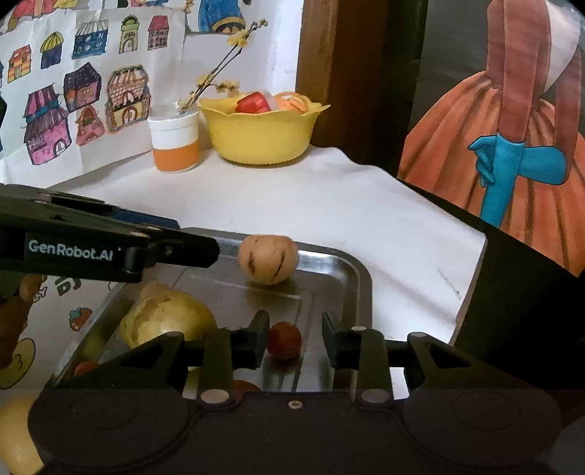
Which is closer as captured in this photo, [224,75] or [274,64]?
[224,75]

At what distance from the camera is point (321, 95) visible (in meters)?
0.462

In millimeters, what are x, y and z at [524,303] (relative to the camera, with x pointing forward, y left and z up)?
(552, -638, -141)

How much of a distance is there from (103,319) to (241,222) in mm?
181

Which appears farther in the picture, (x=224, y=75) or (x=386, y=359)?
(x=224, y=75)

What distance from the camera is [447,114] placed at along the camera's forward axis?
49.9 cm

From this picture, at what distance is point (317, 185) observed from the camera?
39.0cm

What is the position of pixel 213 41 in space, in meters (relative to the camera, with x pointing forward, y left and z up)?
(0.363, 0.146, 0.377)

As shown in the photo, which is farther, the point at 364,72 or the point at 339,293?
the point at 364,72

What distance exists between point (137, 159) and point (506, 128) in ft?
2.433

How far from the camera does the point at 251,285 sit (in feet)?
0.730

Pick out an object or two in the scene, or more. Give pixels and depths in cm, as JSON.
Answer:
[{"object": "small red fruit", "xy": [284, 340], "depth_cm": 15.8}, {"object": "white wall", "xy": [285, 44], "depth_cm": 44.9}]

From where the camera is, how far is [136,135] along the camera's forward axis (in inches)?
14.15

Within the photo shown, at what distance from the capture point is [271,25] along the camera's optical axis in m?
0.420

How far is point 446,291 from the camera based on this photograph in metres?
0.240

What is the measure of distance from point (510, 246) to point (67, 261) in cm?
77.4

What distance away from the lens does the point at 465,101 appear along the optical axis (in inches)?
17.88
